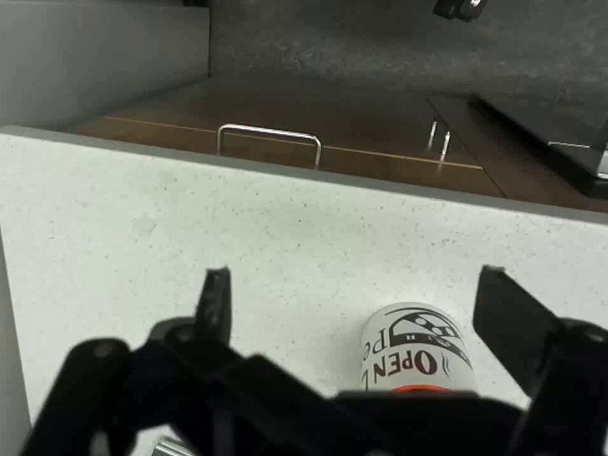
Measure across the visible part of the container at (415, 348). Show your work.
Physical size ≈ 7.6 cm
Opposite edges: (361, 346), (465, 346)
Apparent size = 465 - 361 = 104 px
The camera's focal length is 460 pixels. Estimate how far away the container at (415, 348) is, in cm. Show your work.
Distance from the camera = focal length · physical size / apparent size = 460 · 7.6 / 104 = 33.6 cm
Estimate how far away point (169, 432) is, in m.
0.496
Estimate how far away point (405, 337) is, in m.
0.340
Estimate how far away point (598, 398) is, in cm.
8.6
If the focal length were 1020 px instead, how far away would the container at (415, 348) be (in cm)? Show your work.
Distance from the camera = focal length · physical size / apparent size = 1020 · 7.6 / 104 = 74.5 cm
